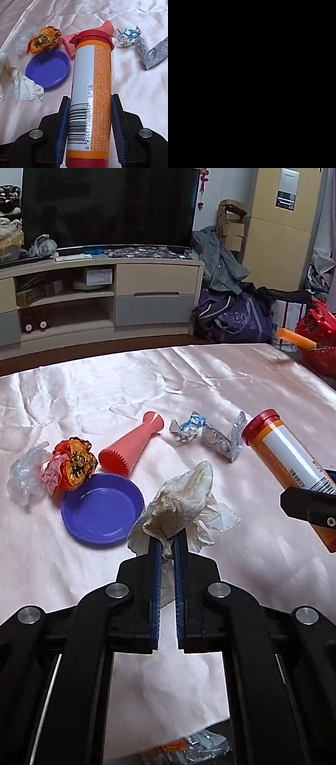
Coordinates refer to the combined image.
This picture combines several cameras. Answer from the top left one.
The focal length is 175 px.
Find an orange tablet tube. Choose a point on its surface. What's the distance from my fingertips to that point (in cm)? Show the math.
Where the fingertips would meet: at (89, 106), depth ≈ 12.9 cm
Orange tablet tube: at (91, 96), depth ≈ 10.6 cm
Forward = object depth - fingertip depth = 10.6 - 12.9 = -2.3 cm
Right of the fingertips ≈ 0.1 cm
Down from the fingertips ≈ -1.3 cm
Total distance = sqrt(forward^2 + right^2 + down^2) = sqrt((-2.3)^2 + 0.1^2 + (-1.3)^2) = 2.6 cm
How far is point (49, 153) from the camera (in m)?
0.069
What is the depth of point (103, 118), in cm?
10.1
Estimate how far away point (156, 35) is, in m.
0.296
